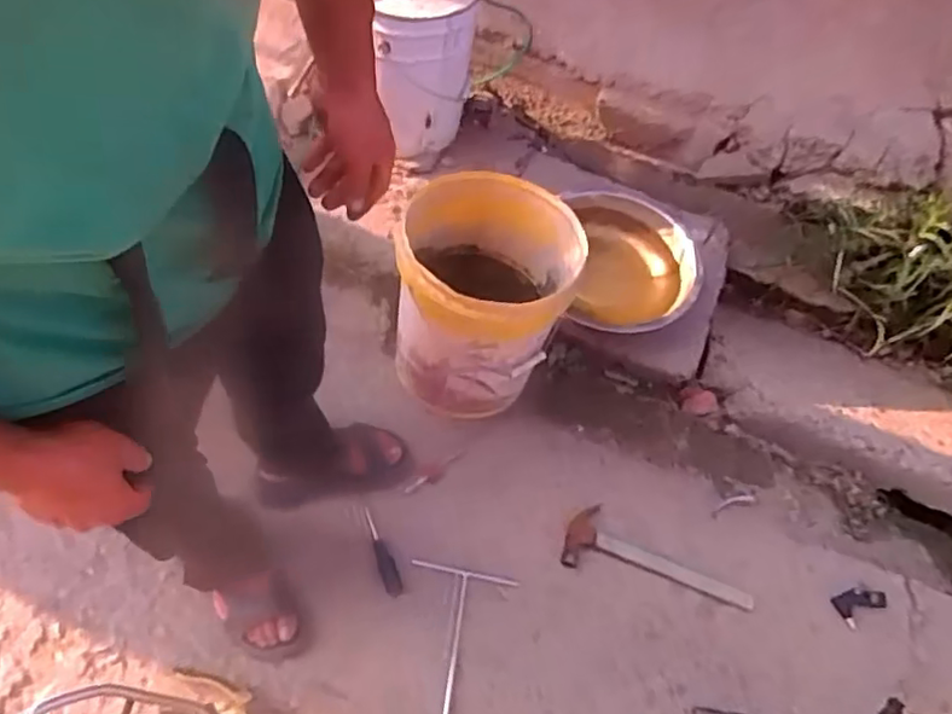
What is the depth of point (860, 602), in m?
1.255
